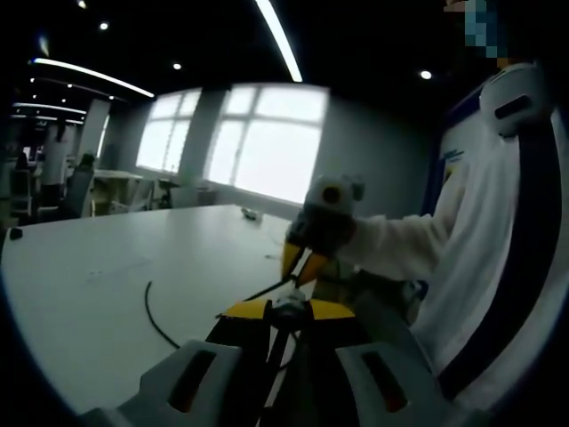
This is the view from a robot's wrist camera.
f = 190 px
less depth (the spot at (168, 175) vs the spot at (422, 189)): the spot at (422, 189)
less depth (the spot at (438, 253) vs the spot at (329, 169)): the spot at (438, 253)
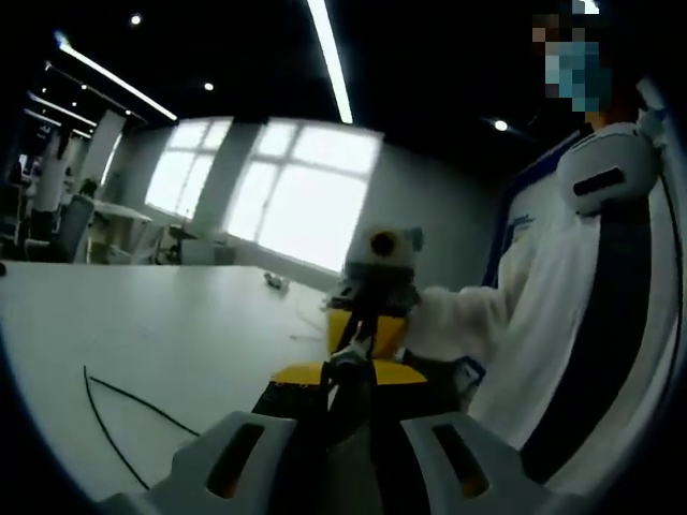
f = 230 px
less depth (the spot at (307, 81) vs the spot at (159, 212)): the spot at (307, 81)
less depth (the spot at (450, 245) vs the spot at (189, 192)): the spot at (450, 245)
